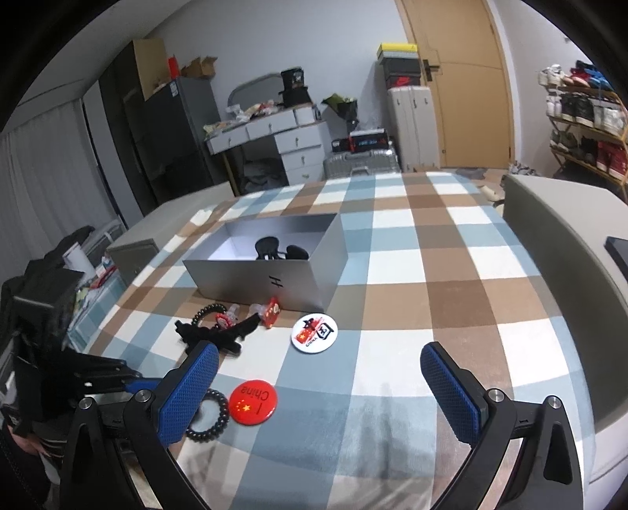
Q1. Width of the round white badge please.
A1. 4.2 cm

Q2. Can you estimate how far the checked cloth @ (358, 432) is from the grey box @ (223, 268)?
A2. 20.7 cm

Q3. the depth at the grey box @ (223, 268)?
A3. 24.9 cm

